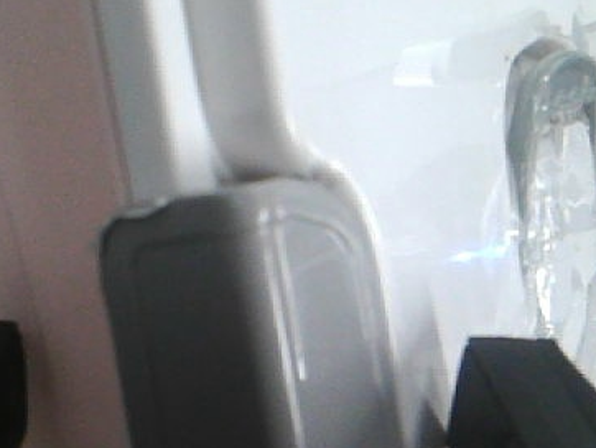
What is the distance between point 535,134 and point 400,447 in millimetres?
105

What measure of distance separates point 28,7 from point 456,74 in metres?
0.076

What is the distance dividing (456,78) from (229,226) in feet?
0.258

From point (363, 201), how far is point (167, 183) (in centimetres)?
2.9

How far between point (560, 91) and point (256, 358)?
14.5 centimetres

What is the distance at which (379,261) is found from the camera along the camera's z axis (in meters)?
0.103

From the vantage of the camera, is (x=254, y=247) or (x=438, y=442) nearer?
(x=254, y=247)

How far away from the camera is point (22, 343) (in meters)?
0.102

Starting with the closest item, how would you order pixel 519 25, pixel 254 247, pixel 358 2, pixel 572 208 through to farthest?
1. pixel 254 247
2. pixel 358 2
3. pixel 519 25
4. pixel 572 208

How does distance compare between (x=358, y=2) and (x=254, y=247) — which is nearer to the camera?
(x=254, y=247)

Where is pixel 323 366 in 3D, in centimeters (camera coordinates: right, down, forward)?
(0.2, 1.4, 8.1)

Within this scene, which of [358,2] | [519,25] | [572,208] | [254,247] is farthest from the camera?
[572,208]

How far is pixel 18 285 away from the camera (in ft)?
0.336

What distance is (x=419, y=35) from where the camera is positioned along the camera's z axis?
0.127m

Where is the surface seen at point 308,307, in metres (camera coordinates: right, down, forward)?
(0.001, 0.008, 0.080)

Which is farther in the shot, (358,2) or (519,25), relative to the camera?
(519,25)

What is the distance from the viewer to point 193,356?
7.7 centimetres

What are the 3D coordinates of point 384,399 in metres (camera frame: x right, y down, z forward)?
(0.010, 0.020, 0.094)

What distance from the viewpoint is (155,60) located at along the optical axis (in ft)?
0.275

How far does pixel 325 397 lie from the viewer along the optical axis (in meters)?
0.081

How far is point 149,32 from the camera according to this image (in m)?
0.084

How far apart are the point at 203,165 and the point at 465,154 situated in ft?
0.221

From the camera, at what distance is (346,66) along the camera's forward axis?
10.4 centimetres
